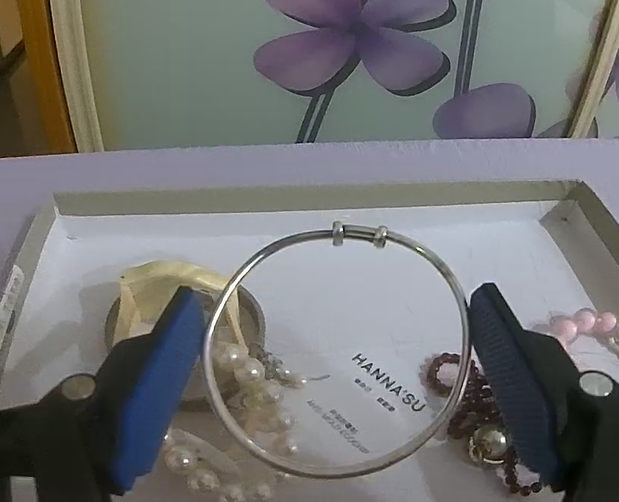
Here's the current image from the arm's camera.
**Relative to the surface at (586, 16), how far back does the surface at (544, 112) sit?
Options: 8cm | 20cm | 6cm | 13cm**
13cm

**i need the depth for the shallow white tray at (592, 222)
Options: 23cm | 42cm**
23cm

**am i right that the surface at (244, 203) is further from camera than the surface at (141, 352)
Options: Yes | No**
Yes

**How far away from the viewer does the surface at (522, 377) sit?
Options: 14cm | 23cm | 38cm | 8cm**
8cm

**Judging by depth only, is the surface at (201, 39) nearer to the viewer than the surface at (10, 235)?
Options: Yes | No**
No

